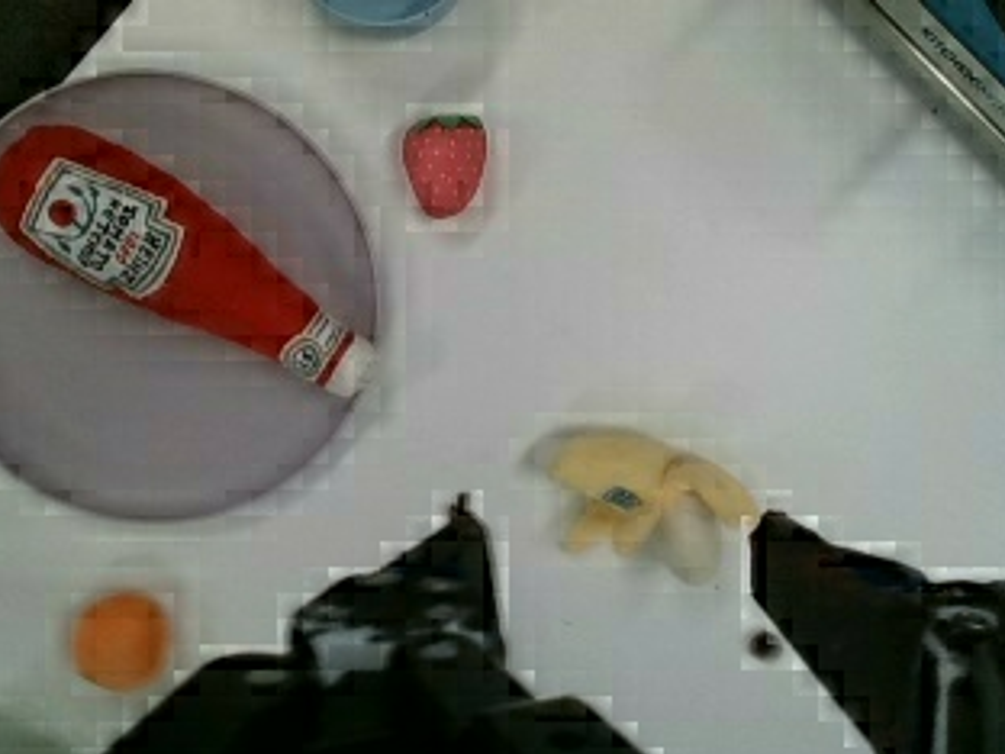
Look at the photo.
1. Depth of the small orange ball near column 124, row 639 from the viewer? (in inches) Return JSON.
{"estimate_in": 21.9}
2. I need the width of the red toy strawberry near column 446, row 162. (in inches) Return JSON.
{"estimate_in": 1.7}
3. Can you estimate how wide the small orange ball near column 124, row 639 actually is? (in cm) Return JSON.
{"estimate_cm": 5.9}
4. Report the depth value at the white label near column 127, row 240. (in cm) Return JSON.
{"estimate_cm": 51.8}
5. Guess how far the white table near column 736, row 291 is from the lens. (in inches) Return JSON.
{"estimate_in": 22.7}
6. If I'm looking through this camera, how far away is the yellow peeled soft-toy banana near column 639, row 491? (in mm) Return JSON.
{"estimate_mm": 564}
